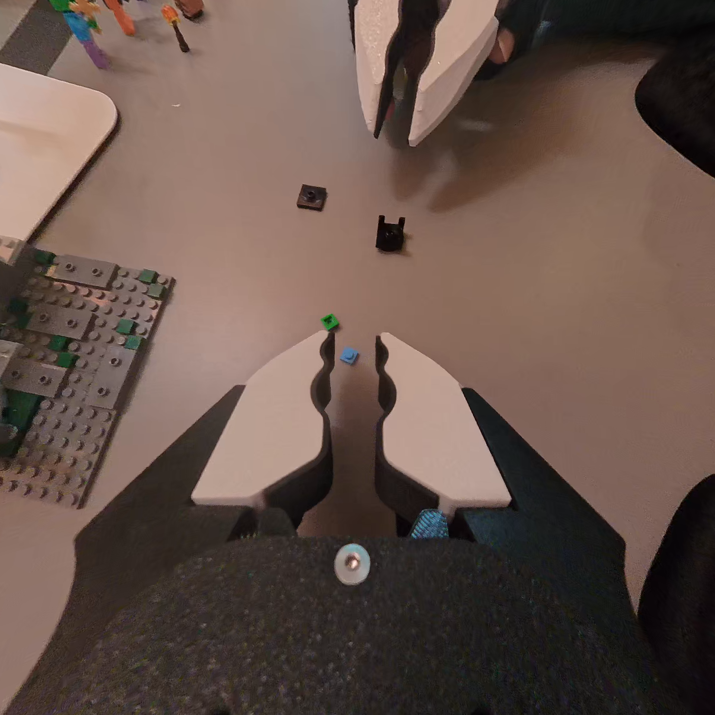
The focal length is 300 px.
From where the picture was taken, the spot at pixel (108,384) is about 0.16m away.
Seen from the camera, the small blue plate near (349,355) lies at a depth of 0.16m.
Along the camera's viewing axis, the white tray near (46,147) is 0.20m out.
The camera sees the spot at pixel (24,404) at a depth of 0.15m.
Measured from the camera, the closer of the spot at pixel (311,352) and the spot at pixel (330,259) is the spot at pixel (311,352).
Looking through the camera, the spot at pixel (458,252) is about 0.19m away.
